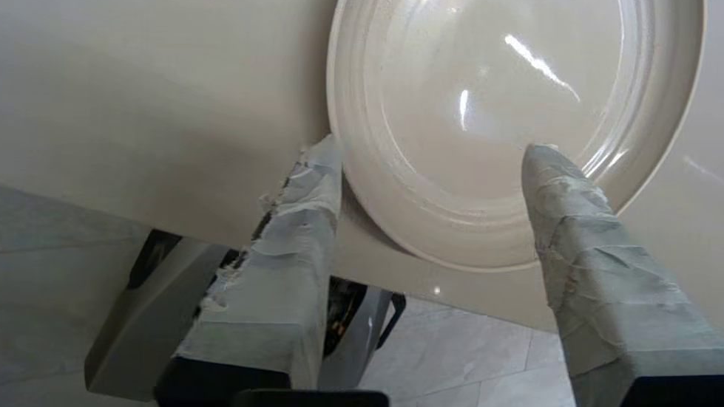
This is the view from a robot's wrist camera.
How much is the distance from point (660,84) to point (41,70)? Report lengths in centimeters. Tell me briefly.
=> 28.5 cm or so.
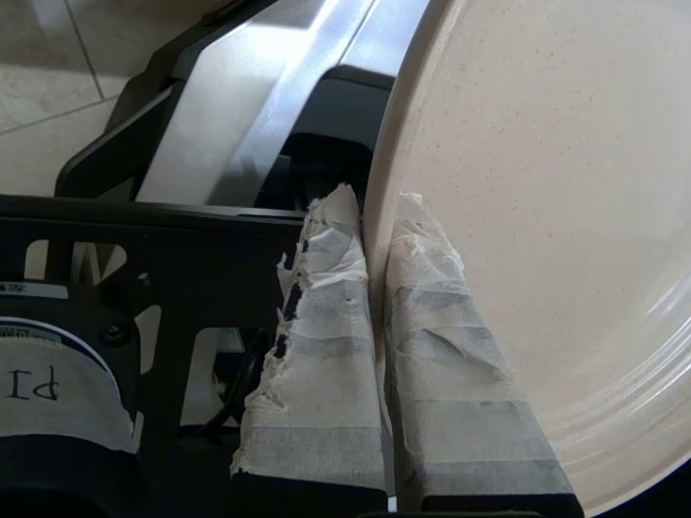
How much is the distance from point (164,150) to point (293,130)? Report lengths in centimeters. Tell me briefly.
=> 10.0 cm or so.
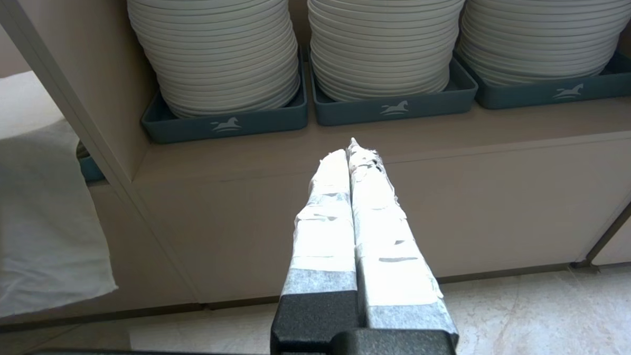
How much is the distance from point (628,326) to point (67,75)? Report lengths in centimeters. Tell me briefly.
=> 103.3 cm or so.
